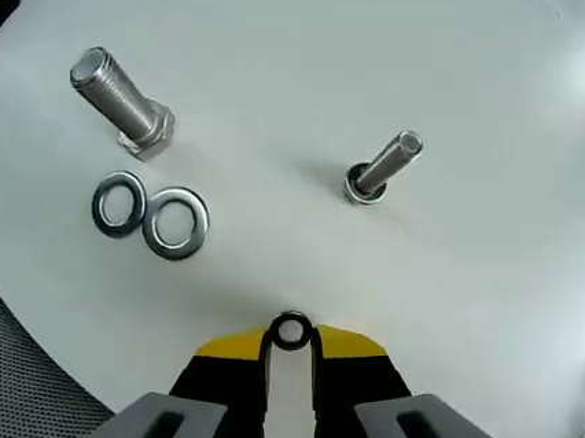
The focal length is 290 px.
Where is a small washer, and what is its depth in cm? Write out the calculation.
Location: (169, 195)
Endpoints: (168, 258), (184, 188)
Apparent size = sqrt((184 - 168)^2 + (258 - 188)^2) = 72 px
True size: about 3.5 cm
Distance = focal length * true size / apparent size = 290 * 3.5 / 72 = 14.1 cm
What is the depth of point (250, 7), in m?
0.17
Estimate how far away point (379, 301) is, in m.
0.13
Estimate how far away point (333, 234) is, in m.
0.14
